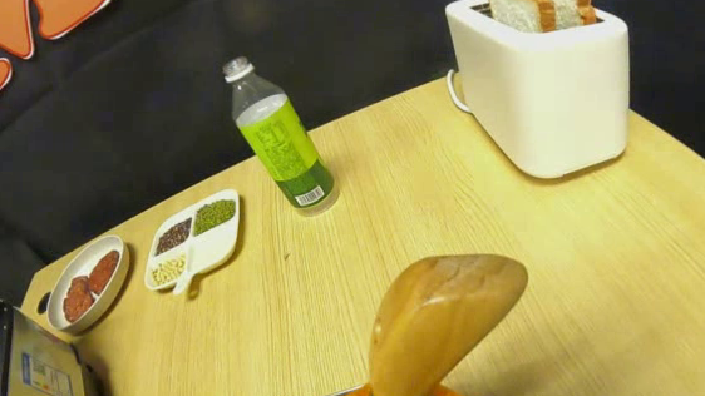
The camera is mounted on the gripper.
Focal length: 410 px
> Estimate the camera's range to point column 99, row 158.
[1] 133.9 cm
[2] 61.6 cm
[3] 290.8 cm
2
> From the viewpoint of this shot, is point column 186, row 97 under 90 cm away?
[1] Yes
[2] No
1
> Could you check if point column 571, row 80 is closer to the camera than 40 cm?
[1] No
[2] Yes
2
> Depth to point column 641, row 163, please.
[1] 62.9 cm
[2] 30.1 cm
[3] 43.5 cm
2
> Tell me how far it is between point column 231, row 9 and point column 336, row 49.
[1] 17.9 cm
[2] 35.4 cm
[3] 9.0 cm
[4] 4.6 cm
1
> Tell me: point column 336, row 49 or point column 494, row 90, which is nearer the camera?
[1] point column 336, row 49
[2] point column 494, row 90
2
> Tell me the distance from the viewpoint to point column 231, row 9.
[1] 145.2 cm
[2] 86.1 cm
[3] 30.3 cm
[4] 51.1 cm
4
